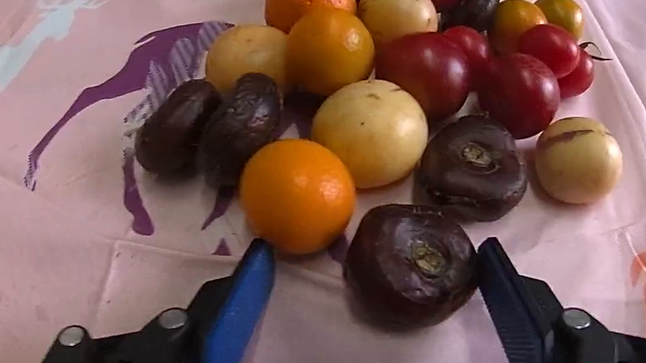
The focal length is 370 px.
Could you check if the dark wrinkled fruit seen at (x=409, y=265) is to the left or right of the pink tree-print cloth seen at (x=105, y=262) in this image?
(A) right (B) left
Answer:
A
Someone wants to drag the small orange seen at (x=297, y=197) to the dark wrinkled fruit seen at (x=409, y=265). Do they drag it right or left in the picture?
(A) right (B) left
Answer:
A
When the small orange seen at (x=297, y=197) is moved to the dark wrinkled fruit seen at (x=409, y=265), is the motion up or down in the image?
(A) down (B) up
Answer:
A
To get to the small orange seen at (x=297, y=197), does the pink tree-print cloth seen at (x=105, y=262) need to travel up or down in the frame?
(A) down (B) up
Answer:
B
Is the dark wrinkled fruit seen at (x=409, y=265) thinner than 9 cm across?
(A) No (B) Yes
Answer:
B
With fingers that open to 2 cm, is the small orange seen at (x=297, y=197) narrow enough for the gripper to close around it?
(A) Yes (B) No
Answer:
B
